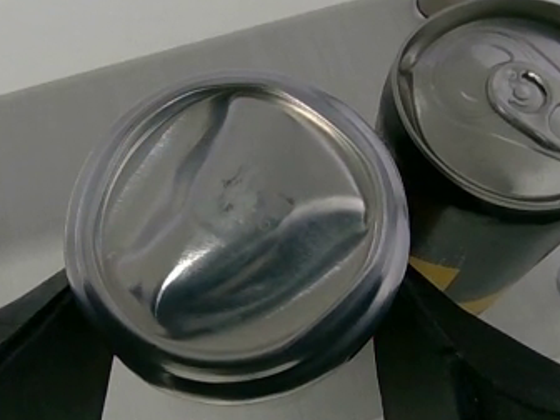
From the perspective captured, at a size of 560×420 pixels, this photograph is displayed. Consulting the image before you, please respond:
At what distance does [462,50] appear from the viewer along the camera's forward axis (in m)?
0.15

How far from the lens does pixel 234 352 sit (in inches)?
4.07

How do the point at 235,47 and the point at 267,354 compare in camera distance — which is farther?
the point at 235,47

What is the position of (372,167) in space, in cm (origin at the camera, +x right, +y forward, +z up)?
(1.6, 11.5, 0.7)

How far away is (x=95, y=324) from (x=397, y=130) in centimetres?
7.7

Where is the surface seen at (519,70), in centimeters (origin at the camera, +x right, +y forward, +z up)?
(5.4, 14.7, 3.1)

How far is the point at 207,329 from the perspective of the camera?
104 mm

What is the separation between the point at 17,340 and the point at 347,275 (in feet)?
0.17

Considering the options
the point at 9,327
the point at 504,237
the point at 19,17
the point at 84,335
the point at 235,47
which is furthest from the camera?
the point at 19,17

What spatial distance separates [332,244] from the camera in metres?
0.11

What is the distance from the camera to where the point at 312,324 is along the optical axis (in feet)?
0.34

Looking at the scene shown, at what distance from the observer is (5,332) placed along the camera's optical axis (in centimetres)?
9.3

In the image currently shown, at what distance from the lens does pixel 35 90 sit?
0.32m

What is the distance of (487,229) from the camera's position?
150mm

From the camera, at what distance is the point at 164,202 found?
0.11 metres

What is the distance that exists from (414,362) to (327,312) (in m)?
0.01

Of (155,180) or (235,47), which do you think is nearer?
(155,180)

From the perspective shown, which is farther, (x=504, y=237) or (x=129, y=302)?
(x=504, y=237)

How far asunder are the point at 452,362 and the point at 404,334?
0.02 meters

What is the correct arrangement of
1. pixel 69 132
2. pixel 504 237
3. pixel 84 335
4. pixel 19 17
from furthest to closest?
pixel 19 17
pixel 69 132
pixel 504 237
pixel 84 335

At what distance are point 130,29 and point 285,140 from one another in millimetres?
326

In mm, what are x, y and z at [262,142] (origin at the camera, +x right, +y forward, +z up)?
(-3, 115, 12)

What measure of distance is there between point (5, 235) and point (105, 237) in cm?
19.8
